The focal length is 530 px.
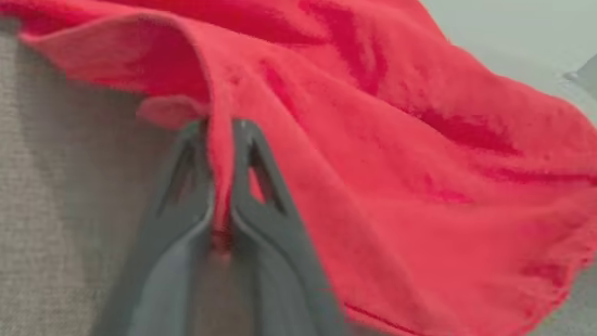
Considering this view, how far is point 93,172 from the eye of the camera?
18.3cm

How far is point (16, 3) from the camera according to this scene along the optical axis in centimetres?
19.9

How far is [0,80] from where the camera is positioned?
0.184 metres

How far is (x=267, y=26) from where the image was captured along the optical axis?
26.6 centimetres

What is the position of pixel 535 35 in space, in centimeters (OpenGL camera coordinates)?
(43.8, 25.2, -105.3)

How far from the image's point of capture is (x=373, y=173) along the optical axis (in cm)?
26.2

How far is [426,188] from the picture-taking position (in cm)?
27.9

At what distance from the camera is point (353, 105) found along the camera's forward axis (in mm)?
259

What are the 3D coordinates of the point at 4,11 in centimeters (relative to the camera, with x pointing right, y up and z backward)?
(-12.3, 6.6, -20.1)

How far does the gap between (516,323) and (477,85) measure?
0.461ft

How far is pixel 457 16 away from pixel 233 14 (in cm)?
76.6

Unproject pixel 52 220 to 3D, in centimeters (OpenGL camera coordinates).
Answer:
(-7.9, -1.8, -16.4)

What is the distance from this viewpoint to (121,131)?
201mm

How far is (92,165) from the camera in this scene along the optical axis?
0.185 m

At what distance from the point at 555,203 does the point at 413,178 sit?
0.076m

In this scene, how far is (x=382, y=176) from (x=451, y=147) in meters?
0.064
